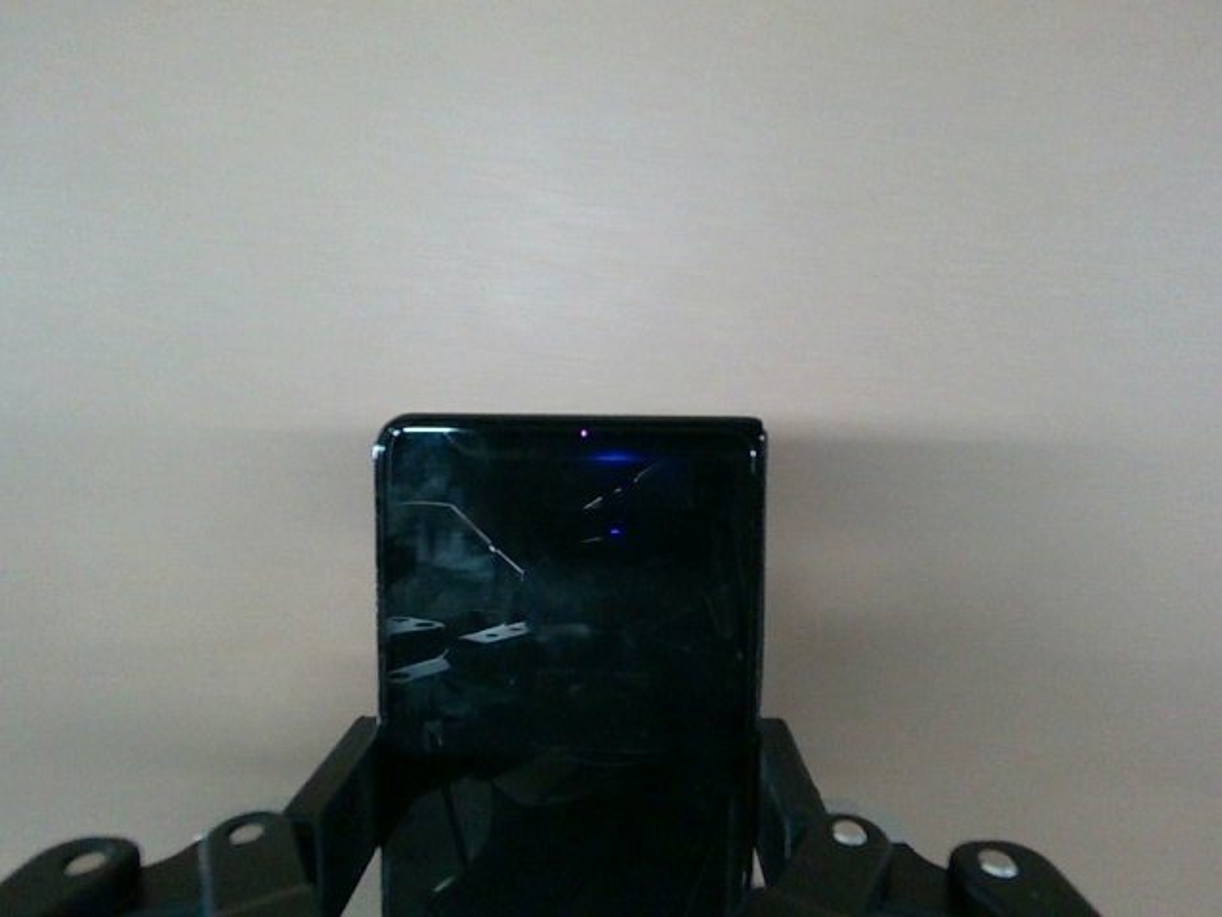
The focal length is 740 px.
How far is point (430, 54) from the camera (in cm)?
19.0
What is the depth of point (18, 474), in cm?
21.0
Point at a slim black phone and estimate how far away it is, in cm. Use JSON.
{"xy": [569, 562], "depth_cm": 13.1}
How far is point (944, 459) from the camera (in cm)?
20.5
